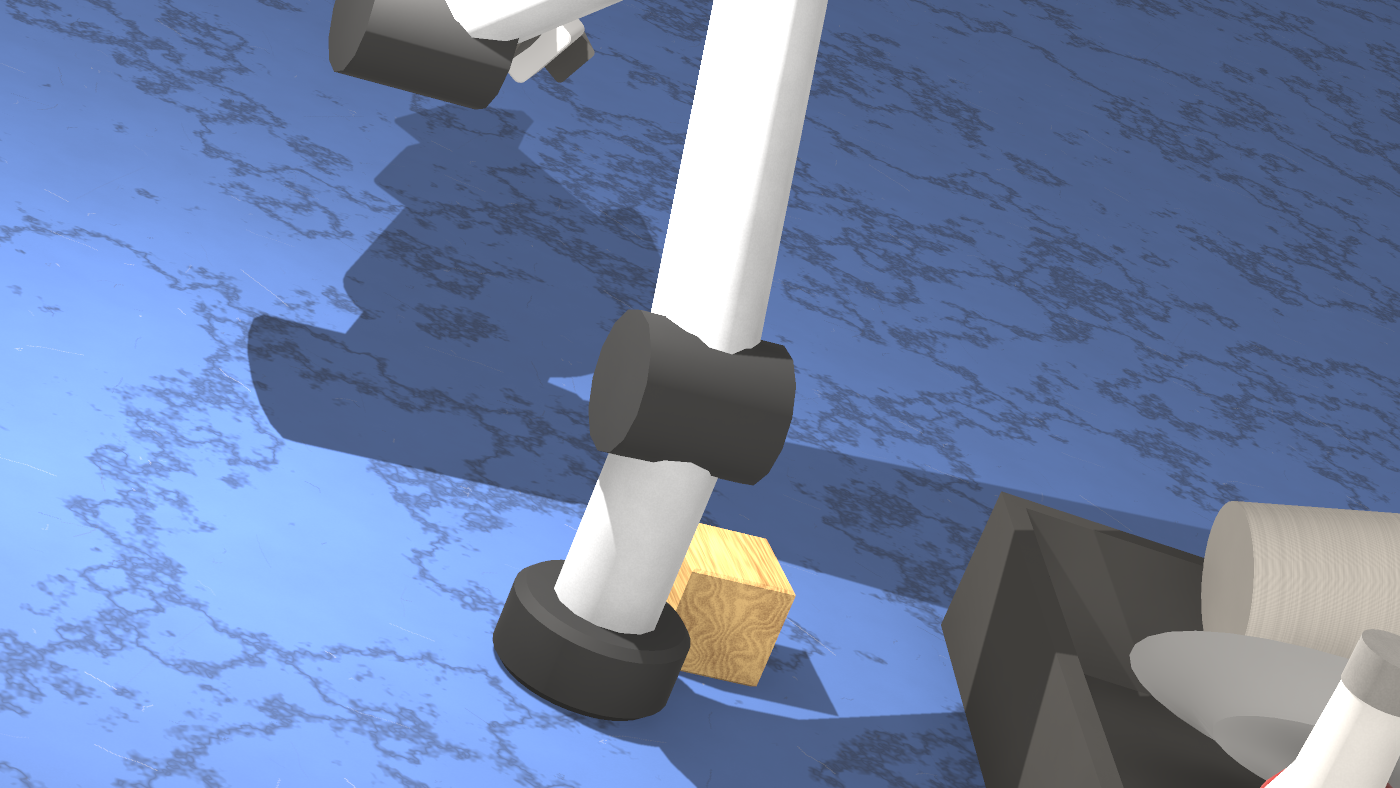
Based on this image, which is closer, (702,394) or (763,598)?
(702,394)

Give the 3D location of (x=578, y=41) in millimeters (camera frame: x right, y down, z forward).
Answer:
(-59, -172, 1693)

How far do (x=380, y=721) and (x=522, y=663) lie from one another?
8.8 centimetres

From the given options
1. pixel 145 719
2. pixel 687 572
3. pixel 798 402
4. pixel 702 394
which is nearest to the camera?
pixel 145 719

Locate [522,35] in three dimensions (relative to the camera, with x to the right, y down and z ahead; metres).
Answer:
(-0.076, -0.153, 1.481)

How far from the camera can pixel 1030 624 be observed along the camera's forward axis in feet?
5.058

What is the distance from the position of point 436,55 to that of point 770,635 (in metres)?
0.291

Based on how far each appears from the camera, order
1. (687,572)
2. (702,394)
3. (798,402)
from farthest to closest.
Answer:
(798,402) > (687,572) > (702,394)

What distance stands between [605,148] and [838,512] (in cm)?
46.5

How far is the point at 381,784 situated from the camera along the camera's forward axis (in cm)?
133.4

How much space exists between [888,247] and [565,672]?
79.0 centimetres

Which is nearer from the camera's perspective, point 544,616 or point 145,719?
point 145,719

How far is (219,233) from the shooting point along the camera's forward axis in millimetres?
1783

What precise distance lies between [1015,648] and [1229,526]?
0.455 feet

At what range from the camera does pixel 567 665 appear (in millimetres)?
1437

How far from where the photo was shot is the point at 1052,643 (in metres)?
1.504

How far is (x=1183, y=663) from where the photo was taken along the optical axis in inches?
59.49

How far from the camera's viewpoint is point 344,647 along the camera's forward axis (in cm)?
142.4

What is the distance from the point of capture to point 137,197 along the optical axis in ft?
5.858

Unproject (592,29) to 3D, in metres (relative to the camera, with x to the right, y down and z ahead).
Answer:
(-0.073, -0.249, 2.374)

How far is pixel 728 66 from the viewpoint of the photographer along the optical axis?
142.7 cm

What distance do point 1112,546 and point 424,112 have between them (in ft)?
2.002

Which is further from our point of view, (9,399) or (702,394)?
(9,399)
